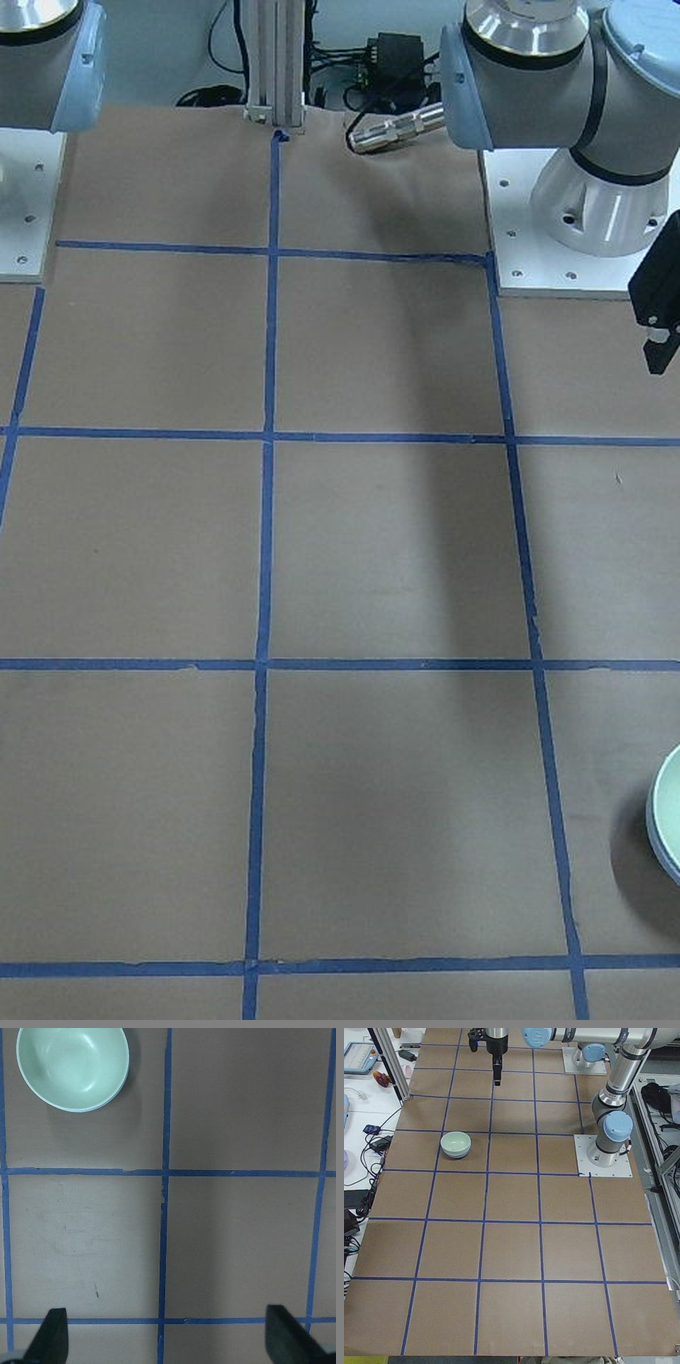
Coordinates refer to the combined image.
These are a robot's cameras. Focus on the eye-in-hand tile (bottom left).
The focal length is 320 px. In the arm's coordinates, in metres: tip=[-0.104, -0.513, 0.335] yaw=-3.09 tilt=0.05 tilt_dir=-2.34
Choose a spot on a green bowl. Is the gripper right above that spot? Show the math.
Green bowl: at (73, 1066)
Going straight down, the gripper lands at: (141, 1216)
Gap right in the image ≈ -0.092 m
Gap up in the image ≈ 0.220 m
Image right, in the arm's axes = (cos(yaw), sin(yaw)) = (cos(-3.09), sin(-3.09)) = (-0.999, -0.052)
Image up, in the arm's axes = (-sin(yaw), cos(yaw)) = (0.052, -0.999)
Move = gap right · image right + gap up · image up = -0.092 · (-0.999, -0.052) + 0.220 · (0.052, -0.999) = (0.103, -0.215) m
Target = tip + move = (-0.104, -0.513) + (0.103, -0.215) = (-0.001, -0.728) m
Length of the move = √(0.103² + (-0.215)²) = 0.238 m
Lined up (within 0.02 m)? 0.238 ≥ 0.02, so no
